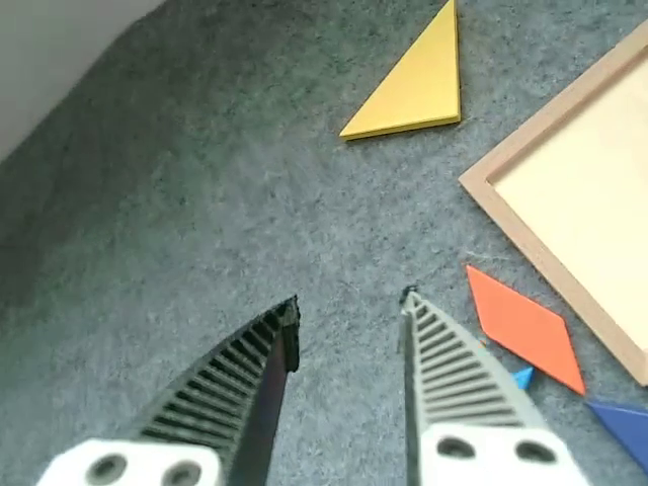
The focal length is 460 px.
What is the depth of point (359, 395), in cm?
25.3
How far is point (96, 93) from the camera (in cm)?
38.0
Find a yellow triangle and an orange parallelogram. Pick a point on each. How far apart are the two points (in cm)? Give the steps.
Yellow triangle: pixel (418, 81), depth: about 25.4 cm
Orange parallelogram: pixel (528, 326), depth: about 21.3 cm
Difference in the image plane: about 13.5 cm
Depth difference = 25.4 - 21.3 = 4.1 cm
Straight-line distance = sqrt(difference in the image plane^2 + depth difference^2) = sqrt(13.5^2 + 4.1^2) = 14.1 cm
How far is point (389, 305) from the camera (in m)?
0.251
